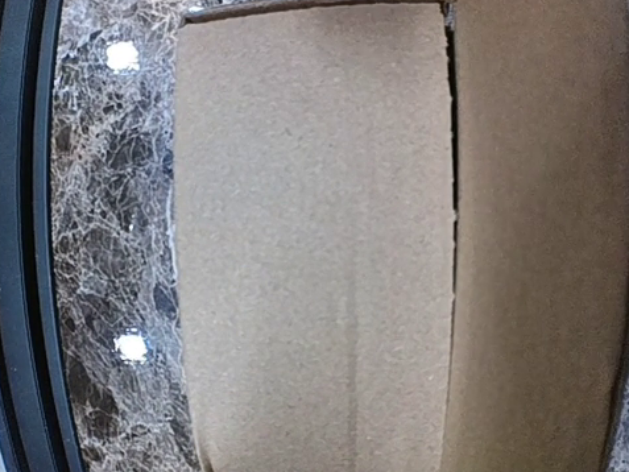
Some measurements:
> If I drew a straight line from pixel <29, 248> to the box @ <321, 268>, how long would it be?
170 millimetres
> Order the box @ <321, 268> and pixel <168, 156> by distance to the camera: which is closest?
The box @ <321, 268>
> distance from pixel <17, 396> to pixel <462, 305>?
221 millimetres
> Is pixel <451, 330> more distant from the camera than 51 millimetres?
Yes
